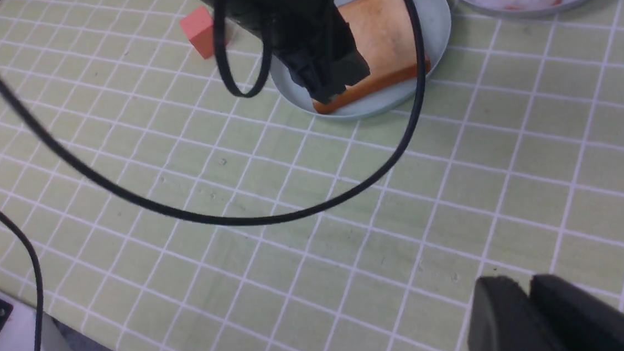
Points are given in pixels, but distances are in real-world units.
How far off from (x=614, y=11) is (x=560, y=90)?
94mm

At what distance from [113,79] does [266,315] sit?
1.238 feet

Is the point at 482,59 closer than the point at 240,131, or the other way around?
the point at 482,59

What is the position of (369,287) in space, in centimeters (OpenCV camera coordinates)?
(4.8, 9.3, 41.2)

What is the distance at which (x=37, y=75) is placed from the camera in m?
0.689

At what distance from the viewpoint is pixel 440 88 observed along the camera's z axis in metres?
0.473

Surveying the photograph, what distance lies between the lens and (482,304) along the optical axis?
98 mm

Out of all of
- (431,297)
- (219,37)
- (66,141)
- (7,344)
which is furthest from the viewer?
(66,141)

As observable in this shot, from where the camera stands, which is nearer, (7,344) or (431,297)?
(431,297)

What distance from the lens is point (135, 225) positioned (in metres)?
0.521

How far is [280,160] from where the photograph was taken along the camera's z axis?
49.8 centimetres

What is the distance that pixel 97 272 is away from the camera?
0.511 m

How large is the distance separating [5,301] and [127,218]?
5.98 inches

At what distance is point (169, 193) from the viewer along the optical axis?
0.525m

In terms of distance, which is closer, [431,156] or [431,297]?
[431,297]

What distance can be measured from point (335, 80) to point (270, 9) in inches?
3.19

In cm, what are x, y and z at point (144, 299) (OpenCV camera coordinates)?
(-16.1, 11.9, 48.0)

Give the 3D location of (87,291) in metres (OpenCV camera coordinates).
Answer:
(-0.225, 0.117, 0.506)

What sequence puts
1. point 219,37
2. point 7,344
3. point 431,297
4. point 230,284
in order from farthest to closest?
point 7,344, point 230,284, point 431,297, point 219,37

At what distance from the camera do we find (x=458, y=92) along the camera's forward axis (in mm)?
465

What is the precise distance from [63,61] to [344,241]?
0.483m

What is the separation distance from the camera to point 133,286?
490mm

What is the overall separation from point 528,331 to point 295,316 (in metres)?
0.350
